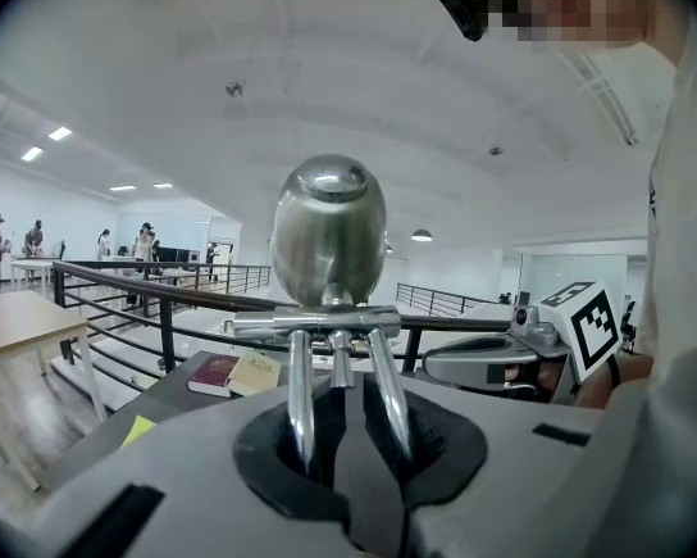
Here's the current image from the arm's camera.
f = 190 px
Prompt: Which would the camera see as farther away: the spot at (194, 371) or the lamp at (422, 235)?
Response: The lamp at (422, 235).

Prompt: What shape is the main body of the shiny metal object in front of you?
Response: It is rounded like an egg.

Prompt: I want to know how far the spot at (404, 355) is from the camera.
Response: Approximately 103.2 cm.

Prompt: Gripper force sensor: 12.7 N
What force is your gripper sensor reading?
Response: My gripper force sensor reads 12.7 N.

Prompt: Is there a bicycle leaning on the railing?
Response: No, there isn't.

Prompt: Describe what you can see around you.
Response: A shiny metal object with a rounded, egg-like body and a crossbar is right in front of me, above my grey gripper. Behind it are two books on a dark surface and a dark railing. In the background is a bright white room with tables and several people.

